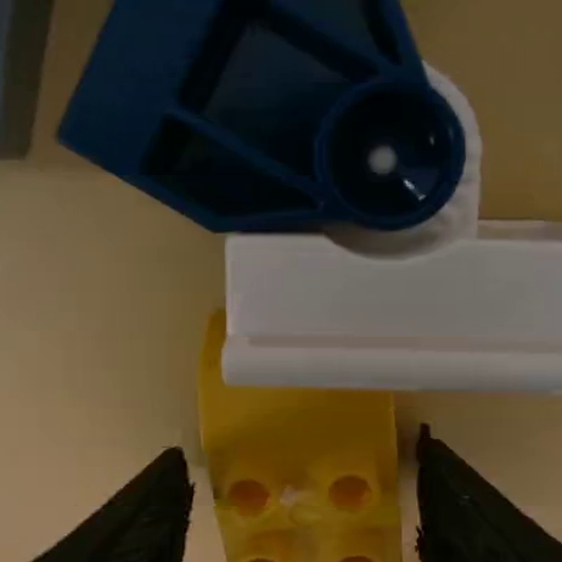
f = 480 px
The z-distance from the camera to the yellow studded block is 7.7 centimeters.
